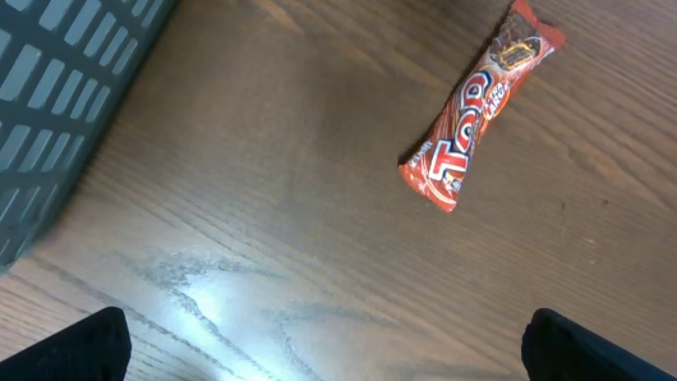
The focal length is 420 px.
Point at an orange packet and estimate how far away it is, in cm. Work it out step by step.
Position in the image: (528, 38)
Edges: (422, 193), (541, 22)
Size in pixels = √((541 - 422)² + (193 - 22)²) = 208 px
Physical size ≈ 17.8 cm
Depth = focal length · physical size / size in pixels = 420 · 17.8 / 208 = 35.9 cm
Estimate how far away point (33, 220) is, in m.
0.28
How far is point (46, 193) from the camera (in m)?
0.27
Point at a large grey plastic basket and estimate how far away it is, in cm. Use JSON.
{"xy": [36, 23], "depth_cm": 17.6}
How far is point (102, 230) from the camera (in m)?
0.33
